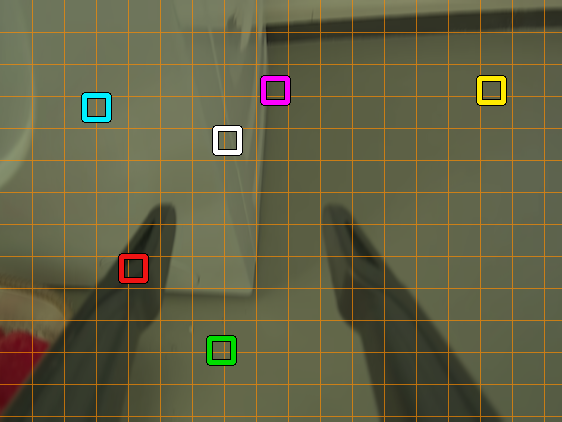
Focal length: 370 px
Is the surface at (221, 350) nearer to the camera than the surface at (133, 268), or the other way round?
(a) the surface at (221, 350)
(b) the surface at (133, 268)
b
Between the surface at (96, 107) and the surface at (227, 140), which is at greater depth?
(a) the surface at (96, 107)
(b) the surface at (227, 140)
b
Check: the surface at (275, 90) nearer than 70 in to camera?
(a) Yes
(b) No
a
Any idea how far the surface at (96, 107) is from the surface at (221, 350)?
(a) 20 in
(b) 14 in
b
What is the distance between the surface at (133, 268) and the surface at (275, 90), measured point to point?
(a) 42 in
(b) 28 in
b
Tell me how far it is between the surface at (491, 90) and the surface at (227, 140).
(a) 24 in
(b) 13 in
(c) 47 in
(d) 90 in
a
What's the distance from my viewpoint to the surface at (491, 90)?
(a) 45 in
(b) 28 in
b
